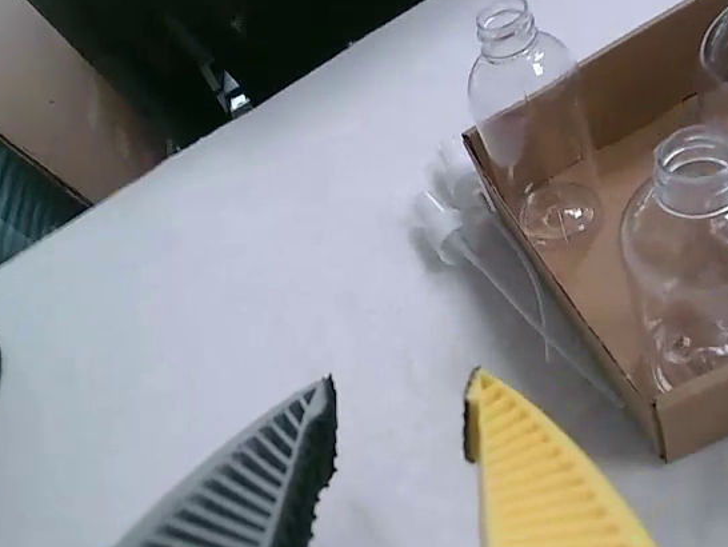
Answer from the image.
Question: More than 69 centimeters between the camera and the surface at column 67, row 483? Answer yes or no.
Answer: no

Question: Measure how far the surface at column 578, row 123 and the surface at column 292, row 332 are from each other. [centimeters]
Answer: Around 15.1 centimeters, point to point.

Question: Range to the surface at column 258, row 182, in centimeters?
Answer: Its depth is about 34.4 centimeters.

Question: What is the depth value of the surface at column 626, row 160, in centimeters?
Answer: The depth is 26.4 centimeters.

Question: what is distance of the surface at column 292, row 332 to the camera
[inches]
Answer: 11.1 inches from the camera.

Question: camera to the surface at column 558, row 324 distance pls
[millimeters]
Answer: Estimated at 234 millimeters.

